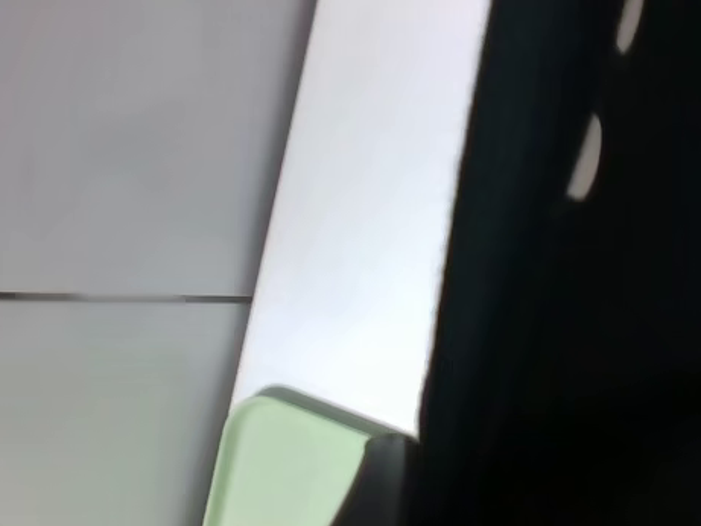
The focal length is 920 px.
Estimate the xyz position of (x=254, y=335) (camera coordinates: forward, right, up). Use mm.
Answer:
(657, -68, -51)

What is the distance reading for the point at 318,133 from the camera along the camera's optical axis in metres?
0.629

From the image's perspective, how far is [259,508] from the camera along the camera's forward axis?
64.5 cm

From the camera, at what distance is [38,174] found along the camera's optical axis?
0.556 meters

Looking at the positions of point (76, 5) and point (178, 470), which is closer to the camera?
point (76, 5)

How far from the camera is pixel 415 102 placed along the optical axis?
58.2 cm

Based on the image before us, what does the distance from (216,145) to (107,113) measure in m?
0.086

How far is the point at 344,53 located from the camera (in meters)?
0.618

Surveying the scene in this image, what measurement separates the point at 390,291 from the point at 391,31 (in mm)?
167

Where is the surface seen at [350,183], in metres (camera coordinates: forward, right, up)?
(0.611, 0.000, 0.053)

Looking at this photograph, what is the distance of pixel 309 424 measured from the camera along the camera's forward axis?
24.47 inches

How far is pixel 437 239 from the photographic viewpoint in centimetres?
56.9

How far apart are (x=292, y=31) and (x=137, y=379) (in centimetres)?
26.6

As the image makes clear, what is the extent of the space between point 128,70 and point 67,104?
0.046 meters

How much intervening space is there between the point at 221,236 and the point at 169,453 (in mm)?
164

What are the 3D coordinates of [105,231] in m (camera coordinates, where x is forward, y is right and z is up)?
(0.598, -0.156, 0.020)

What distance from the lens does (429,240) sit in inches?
22.52

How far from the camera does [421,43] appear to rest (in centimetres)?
58.2

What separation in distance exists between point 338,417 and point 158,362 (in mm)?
138
